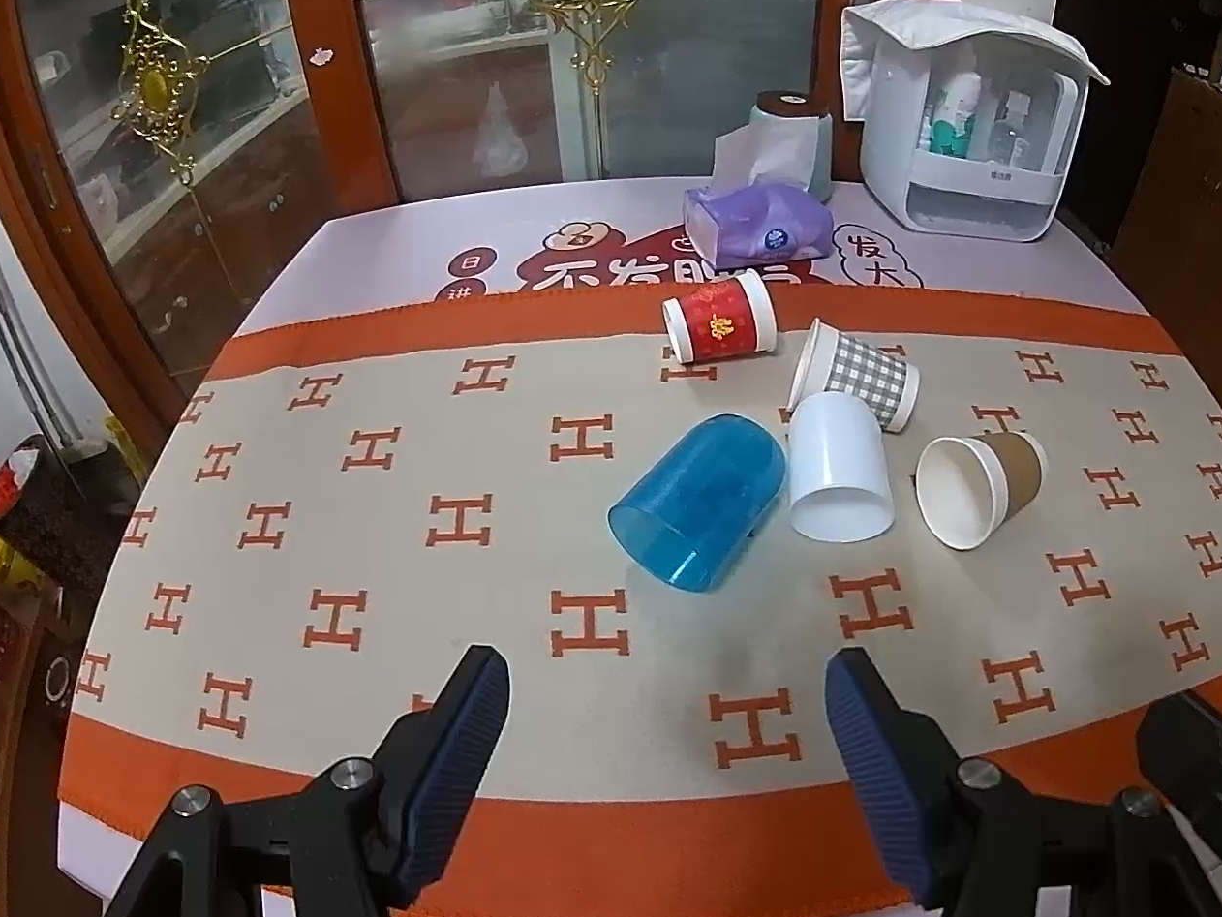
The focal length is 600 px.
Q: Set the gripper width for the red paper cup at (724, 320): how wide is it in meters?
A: 0.085
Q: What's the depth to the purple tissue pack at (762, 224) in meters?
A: 0.563
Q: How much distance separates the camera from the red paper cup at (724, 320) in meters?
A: 0.454
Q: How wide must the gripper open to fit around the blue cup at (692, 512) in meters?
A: 0.073
